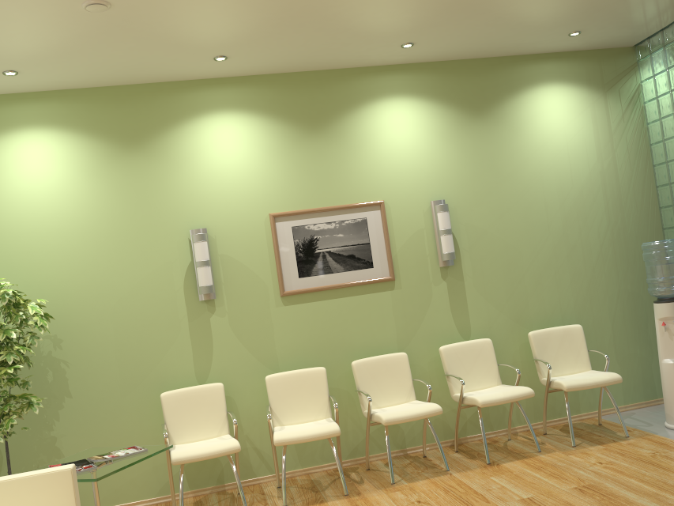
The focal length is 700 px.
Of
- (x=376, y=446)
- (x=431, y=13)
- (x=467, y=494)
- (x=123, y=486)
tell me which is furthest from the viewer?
(x=376, y=446)

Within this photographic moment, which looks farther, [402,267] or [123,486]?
[402,267]

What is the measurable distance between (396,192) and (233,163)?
4.64ft

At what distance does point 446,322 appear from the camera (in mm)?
6095

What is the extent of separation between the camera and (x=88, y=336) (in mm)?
5506

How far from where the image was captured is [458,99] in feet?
20.5

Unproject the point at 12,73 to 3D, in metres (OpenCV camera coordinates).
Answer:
(-2.33, -1.29, 5.07)

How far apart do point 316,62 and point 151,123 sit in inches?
56.6

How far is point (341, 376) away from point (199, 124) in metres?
2.40

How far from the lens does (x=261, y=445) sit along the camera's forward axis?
18.7 ft

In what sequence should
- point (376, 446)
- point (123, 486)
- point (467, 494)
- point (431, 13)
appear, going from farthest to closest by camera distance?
point (376, 446) > point (123, 486) > point (431, 13) > point (467, 494)

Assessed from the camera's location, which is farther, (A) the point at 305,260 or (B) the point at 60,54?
(A) the point at 305,260

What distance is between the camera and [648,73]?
6.50 m

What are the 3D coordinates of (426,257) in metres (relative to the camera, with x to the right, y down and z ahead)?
(0.78, 0.04, 6.10)

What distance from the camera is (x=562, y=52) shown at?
648 centimetres

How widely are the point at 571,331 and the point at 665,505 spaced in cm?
220

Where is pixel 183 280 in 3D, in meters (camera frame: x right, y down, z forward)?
(-1.24, 0.22, 5.68)

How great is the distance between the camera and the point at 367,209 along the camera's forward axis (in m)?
6.01

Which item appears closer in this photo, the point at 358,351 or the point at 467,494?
the point at 467,494

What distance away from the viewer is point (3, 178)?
546 centimetres

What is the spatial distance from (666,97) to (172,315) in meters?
4.72

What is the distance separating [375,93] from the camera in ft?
20.0

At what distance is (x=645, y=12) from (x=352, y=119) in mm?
2520
